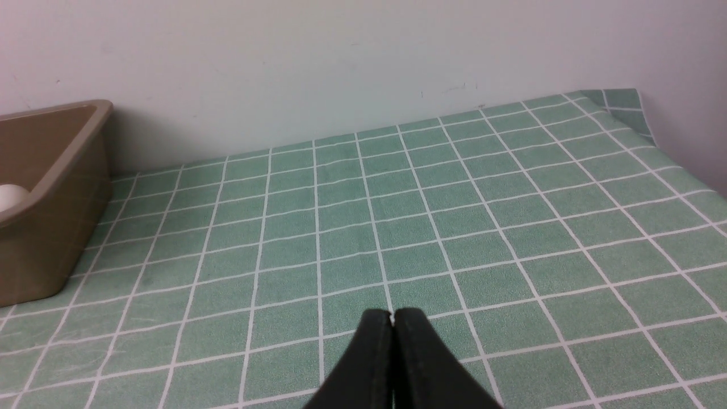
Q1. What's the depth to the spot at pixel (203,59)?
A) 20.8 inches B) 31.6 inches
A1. A

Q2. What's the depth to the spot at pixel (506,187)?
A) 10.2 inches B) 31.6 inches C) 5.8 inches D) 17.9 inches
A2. D

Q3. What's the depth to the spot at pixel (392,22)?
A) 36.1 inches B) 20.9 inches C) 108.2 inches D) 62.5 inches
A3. B

